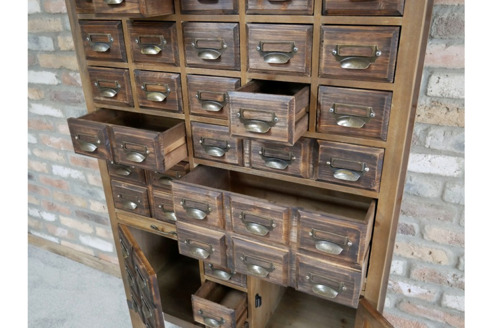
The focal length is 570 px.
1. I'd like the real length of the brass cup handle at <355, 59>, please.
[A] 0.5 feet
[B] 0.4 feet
[B] 0.4 feet
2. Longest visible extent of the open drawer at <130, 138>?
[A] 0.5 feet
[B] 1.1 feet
[B] 1.1 feet
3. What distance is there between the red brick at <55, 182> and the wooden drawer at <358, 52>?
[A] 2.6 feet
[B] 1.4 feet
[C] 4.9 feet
[C] 4.9 feet
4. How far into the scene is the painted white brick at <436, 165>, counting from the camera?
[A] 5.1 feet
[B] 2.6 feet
[A] 5.1 feet
